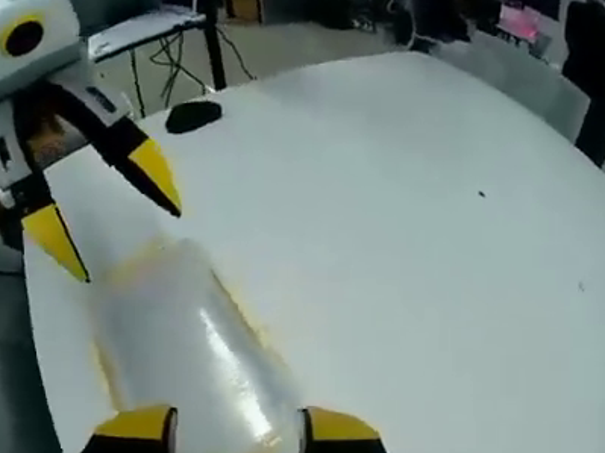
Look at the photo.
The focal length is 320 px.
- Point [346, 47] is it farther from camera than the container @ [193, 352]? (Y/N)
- Y
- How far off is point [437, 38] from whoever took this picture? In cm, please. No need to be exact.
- approximately 201 centimeters
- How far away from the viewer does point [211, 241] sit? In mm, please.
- approximately 337 millimeters
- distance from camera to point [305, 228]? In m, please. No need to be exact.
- approximately 0.36 meters
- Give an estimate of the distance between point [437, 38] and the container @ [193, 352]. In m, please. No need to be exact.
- approximately 2.64 meters
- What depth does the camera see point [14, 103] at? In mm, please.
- approximately 125 millimeters
